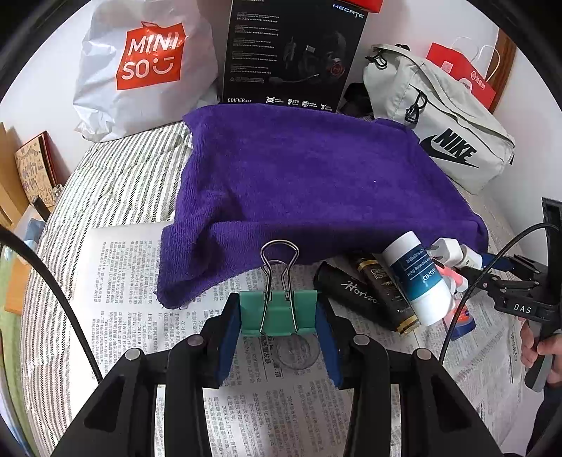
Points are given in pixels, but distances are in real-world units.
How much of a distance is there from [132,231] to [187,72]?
0.701 ft

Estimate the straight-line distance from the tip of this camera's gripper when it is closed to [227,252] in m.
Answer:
0.044

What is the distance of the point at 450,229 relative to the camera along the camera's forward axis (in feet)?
0.572

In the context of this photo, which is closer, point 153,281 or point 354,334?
point 354,334

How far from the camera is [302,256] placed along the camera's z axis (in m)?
0.156

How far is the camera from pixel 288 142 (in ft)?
0.830

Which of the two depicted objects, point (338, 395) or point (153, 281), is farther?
point (153, 281)

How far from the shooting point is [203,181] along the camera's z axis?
0.156m

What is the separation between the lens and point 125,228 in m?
0.154

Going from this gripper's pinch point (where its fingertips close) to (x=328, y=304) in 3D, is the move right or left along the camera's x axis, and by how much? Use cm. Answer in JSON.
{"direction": "right", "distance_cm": 2.6}

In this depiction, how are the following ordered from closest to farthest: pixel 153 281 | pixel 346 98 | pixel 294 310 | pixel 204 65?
pixel 294 310 < pixel 153 281 < pixel 204 65 < pixel 346 98

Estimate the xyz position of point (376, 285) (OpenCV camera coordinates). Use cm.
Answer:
(7.2, 3.0, 14.3)

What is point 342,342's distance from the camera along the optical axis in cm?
7.4

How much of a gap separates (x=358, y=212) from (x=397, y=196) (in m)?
0.077

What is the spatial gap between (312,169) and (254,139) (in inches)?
3.32

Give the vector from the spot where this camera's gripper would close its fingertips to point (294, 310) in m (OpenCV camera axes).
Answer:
(0.009, -0.001, -0.023)

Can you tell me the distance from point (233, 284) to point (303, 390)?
0.087m

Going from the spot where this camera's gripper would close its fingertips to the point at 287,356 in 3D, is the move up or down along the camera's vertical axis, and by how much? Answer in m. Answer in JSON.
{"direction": "down", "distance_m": 0.037}

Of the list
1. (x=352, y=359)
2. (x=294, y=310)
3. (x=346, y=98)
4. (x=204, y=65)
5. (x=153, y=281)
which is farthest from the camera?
(x=346, y=98)

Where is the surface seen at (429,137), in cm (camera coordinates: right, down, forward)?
(27.0, -19.1, 27.9)

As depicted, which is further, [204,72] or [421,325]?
[204,72]

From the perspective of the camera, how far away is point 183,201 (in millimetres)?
135

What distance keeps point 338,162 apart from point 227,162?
0.134 m

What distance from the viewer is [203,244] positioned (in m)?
0.120

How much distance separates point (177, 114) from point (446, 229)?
37.3cm

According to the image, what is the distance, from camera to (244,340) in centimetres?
12.8

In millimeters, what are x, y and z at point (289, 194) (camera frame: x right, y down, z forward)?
(11, -47, 199)
